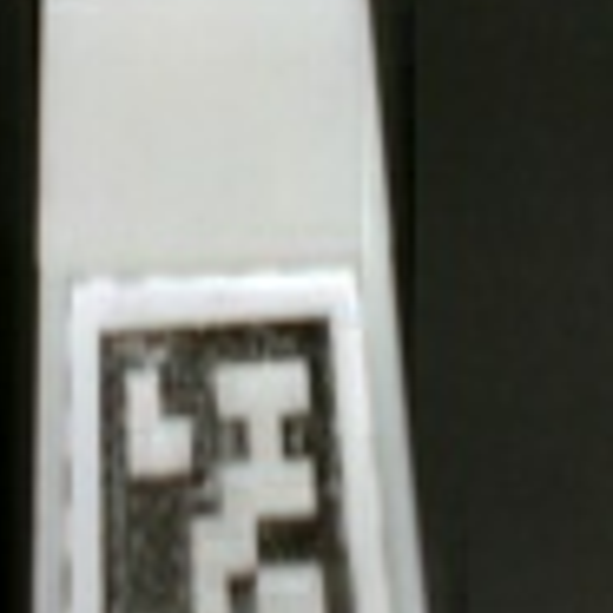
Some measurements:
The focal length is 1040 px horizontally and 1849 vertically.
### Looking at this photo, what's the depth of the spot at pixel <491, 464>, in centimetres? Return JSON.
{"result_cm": 12}

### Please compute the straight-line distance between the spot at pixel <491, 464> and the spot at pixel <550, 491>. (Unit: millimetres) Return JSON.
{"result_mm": 6}

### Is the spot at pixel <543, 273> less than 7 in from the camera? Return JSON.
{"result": true}

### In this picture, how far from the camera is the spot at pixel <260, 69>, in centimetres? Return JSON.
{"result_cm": 9}

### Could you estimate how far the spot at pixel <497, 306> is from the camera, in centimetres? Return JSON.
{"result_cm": 12}

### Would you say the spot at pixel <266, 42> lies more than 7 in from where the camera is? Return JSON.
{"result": false}

